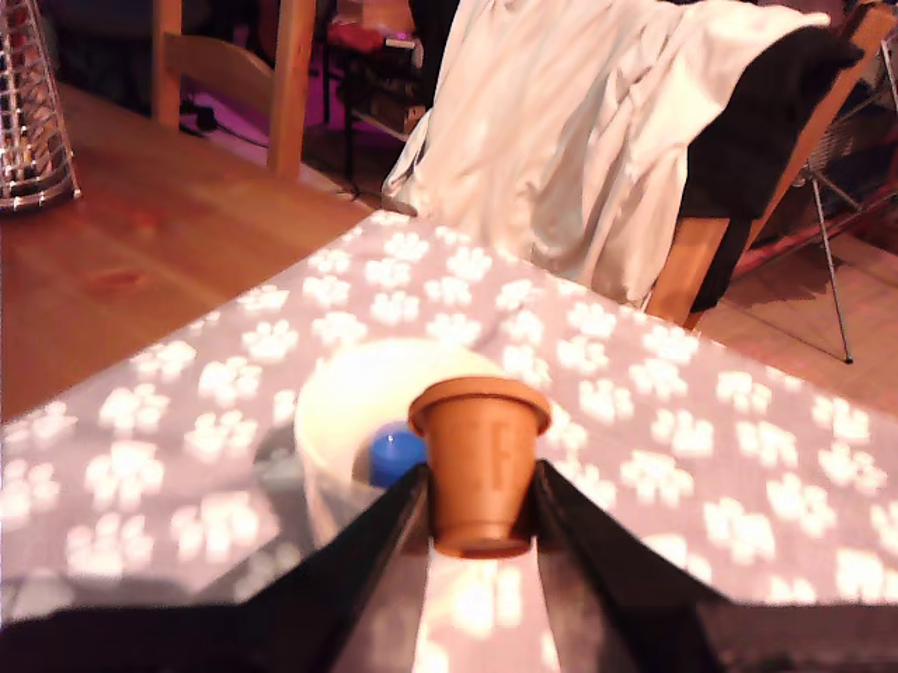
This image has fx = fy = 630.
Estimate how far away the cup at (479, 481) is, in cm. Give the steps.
Physical span ≈ 3.5 cm
Edges: (479, 377), (479, 557)
Span in pixels = 557 - 377 = 180 px
Depth = focal length * physical span / span in pixels = 630 * 3.5 / 180 = 12.2 cm
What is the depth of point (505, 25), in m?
0.598
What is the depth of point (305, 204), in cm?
52.9
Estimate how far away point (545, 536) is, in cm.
10.8
